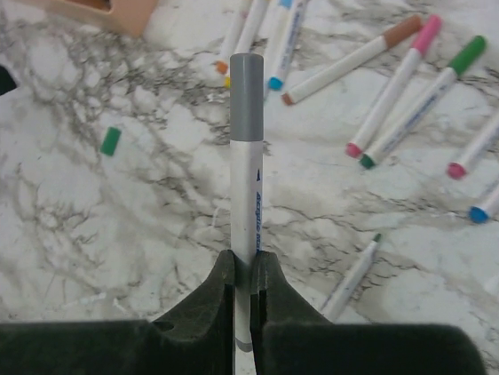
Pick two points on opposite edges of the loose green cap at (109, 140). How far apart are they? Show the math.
Actual span: about 3.1 cm
Endpoints: (105, 154), (115, 127)
Apparent span = sqrt((115 - 105)^2 + (154 - 127)^2) = 29 px
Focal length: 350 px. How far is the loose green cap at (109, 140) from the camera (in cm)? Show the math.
Depth = focal length * actual span / apparent span = 350 * 3.1 / 29 = 37.4 cm
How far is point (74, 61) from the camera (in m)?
0.429
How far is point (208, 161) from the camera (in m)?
0.331
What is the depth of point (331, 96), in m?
0.295
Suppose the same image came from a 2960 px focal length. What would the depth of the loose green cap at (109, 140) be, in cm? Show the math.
Depth = focal length * actual span / apparent span = 2960 * 3.1 / 29 = 316.4 cm
